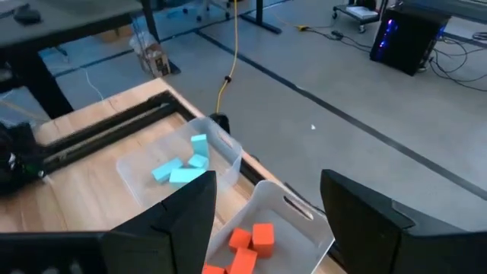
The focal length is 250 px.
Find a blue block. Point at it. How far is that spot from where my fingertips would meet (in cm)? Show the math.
Where the fingertips would meet: at (272, 179), depth ≈ 10.9 cm
Blue block: at (161, 173), depth ≈ 50.0 cm
Ahead = object depth − fingertip depth = 50.0 − 10.9 = 39.1 cm
Right of the fingertips ≈ -18.6 cm
Down from the fingertips ≈ 5.5 cm
Total distance = √(ahead² + right² + down²) = √(39.1² + (-18.6)² + 5.5²) = 43.6 cm
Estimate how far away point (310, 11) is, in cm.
369.6
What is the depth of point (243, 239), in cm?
38.9
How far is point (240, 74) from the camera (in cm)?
247.2
